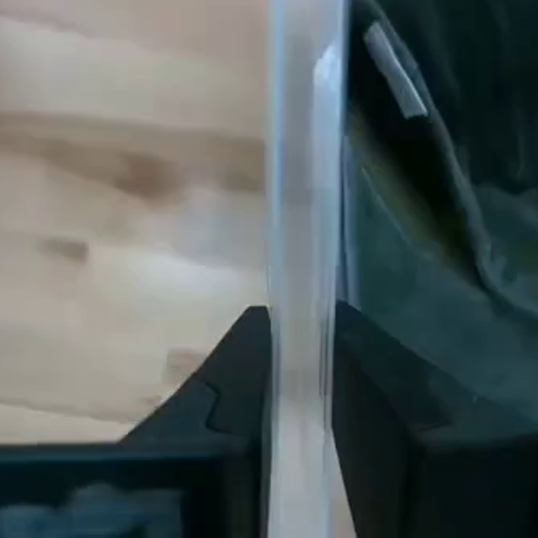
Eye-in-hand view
tool tip to the hat at (517, 198) (inches):
6.6
